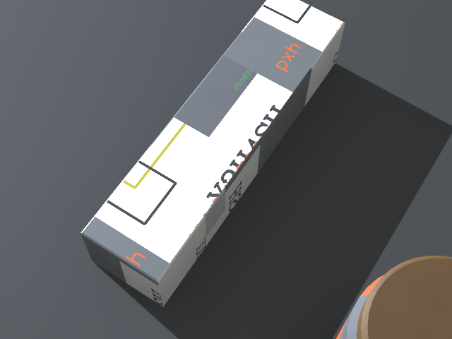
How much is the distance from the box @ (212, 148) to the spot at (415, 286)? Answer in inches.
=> about 5.5 inches
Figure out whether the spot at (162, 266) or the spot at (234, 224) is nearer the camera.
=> the spot at (162, 266)
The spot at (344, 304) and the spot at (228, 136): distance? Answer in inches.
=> about 4.2 inches
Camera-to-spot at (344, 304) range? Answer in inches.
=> about 15.3 inches
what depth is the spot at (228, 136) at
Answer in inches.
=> about 15.3 inches
